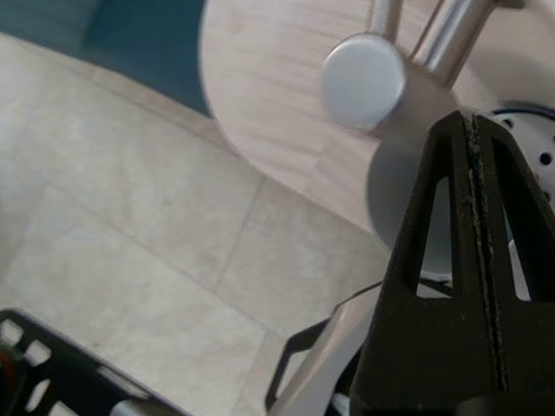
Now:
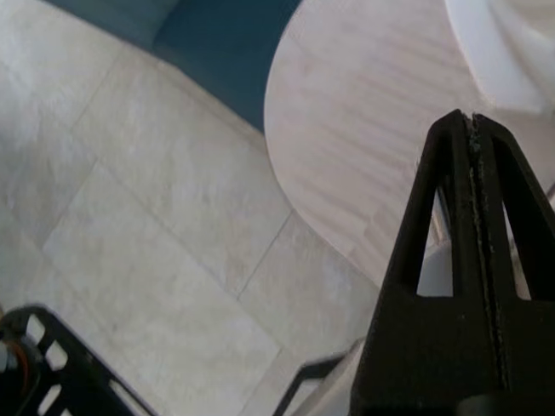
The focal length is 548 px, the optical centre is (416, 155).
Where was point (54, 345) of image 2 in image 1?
[34, 344]
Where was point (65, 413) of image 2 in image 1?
[58, 406]
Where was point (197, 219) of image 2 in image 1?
[161, 223]
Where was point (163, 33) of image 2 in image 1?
[91, 36]
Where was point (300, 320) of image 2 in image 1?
[280, 301]
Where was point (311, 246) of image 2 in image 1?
[280, 227]
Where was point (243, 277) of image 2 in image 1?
[217, 271]
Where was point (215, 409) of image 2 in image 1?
[212, 403]
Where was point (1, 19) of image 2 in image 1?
out of view
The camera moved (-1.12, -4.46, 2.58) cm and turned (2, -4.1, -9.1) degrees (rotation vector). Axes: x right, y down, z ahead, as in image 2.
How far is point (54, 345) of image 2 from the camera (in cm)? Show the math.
In image 1: (34, 344)
Lens distortion: too large to triangulate
Depth ≈ 60.2 cm
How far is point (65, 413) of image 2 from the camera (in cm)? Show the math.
In image 1: (58, 406)
Lens distortion: too large to triangulate
Depth ≈ 55.0 cm
